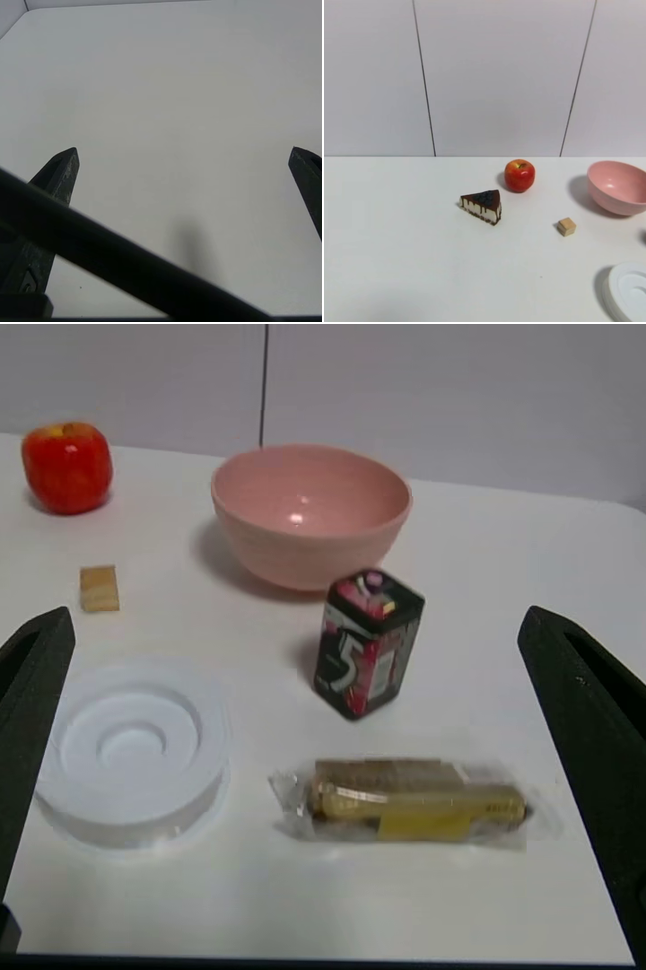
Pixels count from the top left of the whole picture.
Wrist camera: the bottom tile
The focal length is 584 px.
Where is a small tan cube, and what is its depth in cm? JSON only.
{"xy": [100, 588], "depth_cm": 41.6}
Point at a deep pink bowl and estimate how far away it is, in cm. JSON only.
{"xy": [309, 514], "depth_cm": 50.5}
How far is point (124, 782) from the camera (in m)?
0.287
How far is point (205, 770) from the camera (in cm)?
28.7
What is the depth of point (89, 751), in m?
0.306
